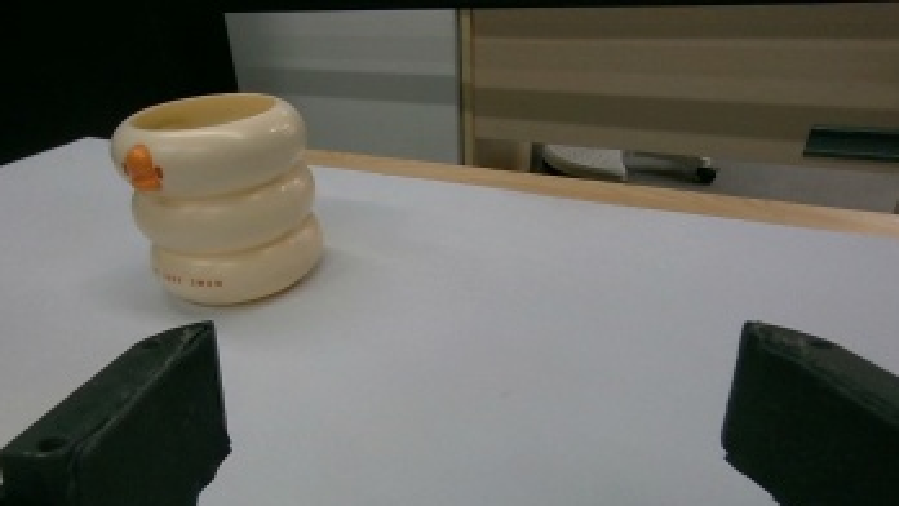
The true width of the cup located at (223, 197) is 9.6cm.
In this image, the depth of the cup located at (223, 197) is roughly 28.8cm.
